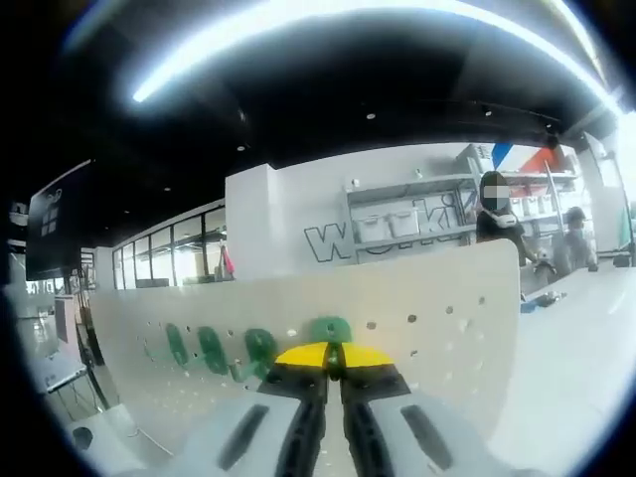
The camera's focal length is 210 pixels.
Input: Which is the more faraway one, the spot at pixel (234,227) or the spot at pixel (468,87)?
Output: the spot at pixel (234,227)
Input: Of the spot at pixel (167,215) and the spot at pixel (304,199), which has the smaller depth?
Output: the spot at pixel (304,199)
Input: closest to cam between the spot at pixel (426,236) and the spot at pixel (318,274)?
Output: the spot at pixel (318,274)
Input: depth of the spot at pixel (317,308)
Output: 0.4 ft
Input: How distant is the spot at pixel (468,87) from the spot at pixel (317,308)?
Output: 9.0 ft
